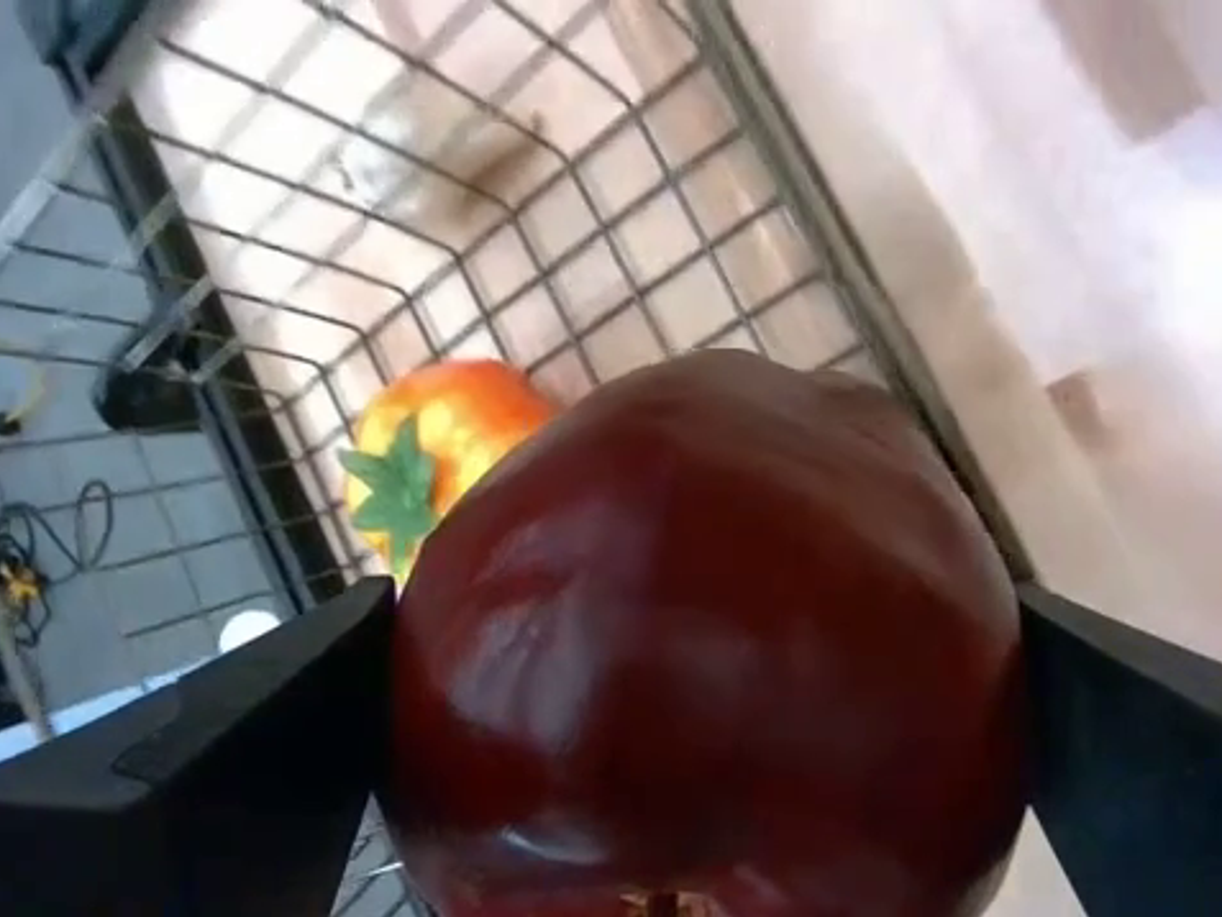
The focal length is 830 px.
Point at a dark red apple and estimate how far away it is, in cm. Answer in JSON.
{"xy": [700, 628], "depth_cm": 7.3}
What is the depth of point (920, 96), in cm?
22.6
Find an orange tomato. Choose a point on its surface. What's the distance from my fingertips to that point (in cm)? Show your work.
Where the fingertips would meet: at (693, 613), depth ~ 11.0 cm
Orange tomato: at (444, 436), depth ~ 24.5 cm
Forward = object depth - fingertip depth = 24.5 - 11.0 = 13.5 cm
Right of the fingertips ~ -6.1 cm
Down from the fingertips ~ -2.8 cm
Straight-line distance = sqrt(forward**2 + right**2 + down**2) = sqrt(13.5**2 + (-6.1)**2 + (-2.8)**2) = 15.1 cm
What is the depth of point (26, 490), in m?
2.120
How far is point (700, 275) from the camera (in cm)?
26.3
